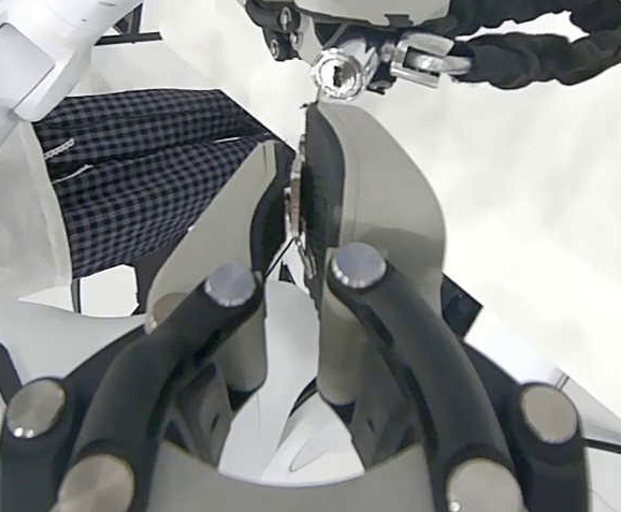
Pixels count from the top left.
[request] how far away is the spot at (40,196) from the camera in this shot
(in cm) Return JSON.
[reply] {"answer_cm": 83.6}
[request] how far away is the spot at (190,112) from the camera in this shot
(in cm) Return JSON.
[reply] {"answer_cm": 110.2}
[request] how far away is the spot at (231,108) from the camera in this shot
(in cm) Return JSON.
[reply] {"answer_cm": 117.7}
[request] how far away is the spot at (149,489) from the camera in this shot
(in cm) Return JSON.
[reply] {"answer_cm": 6.5}
[request] how far away is the spot at (502,397) from the camera in this shot
(in cm) Return JSON.
[reply] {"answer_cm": 7.8}
[request] how far away is the spot at (535,195) from the camera in this shot
(in cm) Return JSON.
[reply] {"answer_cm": 50.0}
